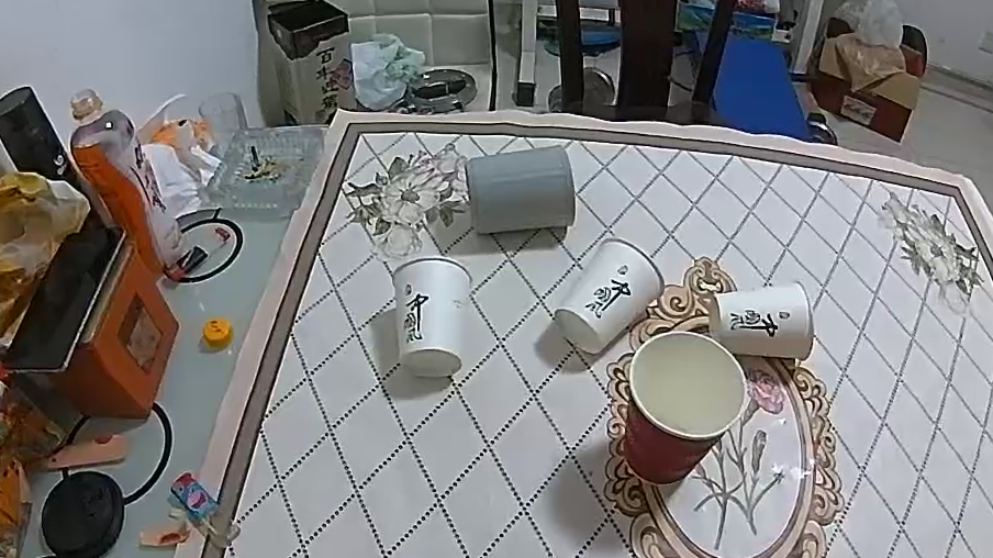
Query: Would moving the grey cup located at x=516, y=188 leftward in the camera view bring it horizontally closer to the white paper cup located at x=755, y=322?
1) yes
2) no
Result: 2
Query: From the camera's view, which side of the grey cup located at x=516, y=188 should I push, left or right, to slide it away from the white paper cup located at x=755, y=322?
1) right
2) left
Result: 1
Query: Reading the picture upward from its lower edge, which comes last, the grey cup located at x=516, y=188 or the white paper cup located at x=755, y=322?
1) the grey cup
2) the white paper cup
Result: 1
